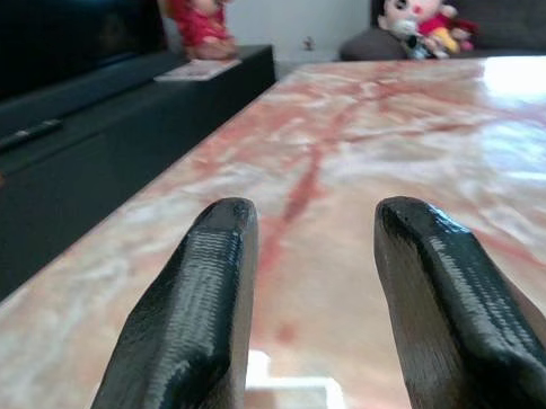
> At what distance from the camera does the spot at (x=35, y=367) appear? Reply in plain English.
The spot at (x=35, y=367) is at a depth of 9.6 inches.
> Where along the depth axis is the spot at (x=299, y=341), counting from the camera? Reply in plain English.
The estimated depth of the spot at (x=299, y=341) from the camera is 9.4 inches.
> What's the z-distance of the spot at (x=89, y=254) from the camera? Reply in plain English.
Judging by eye, the spot at (x=89, y=254) is 13.3 inches from the camera.
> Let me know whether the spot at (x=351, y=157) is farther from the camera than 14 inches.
Yes.
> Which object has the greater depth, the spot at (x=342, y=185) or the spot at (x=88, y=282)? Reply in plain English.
Of the spot at (x=342, y=185) and the spot at (x=88, y=282), the camera is farther from the spot at (x=342, y=185).
